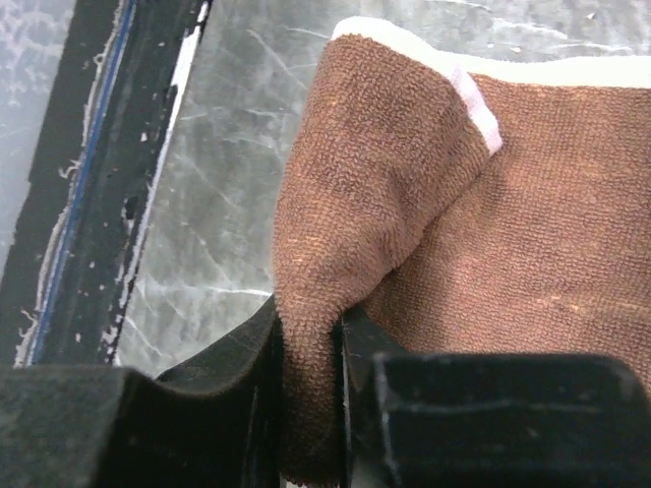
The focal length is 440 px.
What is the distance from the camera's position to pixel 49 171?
0.277 metres

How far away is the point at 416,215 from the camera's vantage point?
0.414 ft

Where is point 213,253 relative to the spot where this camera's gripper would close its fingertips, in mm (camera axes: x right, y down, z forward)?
(-51, -13, 62)

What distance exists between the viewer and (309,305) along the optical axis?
0.347ft

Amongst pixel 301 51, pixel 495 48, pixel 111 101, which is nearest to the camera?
pixel 495 48

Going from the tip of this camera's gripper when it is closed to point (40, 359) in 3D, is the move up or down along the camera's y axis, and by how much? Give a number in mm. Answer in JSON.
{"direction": "down", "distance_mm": 50}

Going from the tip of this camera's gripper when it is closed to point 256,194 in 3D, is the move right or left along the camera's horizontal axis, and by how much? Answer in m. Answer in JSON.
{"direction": "left", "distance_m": 0.029}

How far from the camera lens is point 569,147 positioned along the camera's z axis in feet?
0.415

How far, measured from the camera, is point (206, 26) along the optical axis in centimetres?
23.5

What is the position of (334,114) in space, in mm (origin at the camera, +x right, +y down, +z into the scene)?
(2, -34, 116)

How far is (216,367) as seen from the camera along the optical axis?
7.8 centimetres

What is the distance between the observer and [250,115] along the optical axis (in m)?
0.212

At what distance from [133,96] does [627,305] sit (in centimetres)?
25.5

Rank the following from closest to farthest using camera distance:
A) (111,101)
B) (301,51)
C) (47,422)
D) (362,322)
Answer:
1. (47,422)
2. (362,322)
3. (301,51)
4. (111,101)

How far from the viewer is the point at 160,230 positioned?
0.230 m

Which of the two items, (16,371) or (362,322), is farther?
(362,322)

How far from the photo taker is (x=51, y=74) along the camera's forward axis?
29.1cm

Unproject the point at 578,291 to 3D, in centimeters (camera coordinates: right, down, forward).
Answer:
(7.0, 1.3, 12.1)

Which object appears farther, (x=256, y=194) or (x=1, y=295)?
(x=1, y=295)

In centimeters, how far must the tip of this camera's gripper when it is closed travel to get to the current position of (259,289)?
5.3

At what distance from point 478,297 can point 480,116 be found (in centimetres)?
5.4

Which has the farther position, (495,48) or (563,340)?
(495,48)

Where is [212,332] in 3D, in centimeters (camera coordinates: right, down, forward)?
(-5.2, 4.1, 20.5)

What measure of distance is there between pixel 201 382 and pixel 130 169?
210mm

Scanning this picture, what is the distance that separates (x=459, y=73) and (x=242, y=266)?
125mm

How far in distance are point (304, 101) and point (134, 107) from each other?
0.114m
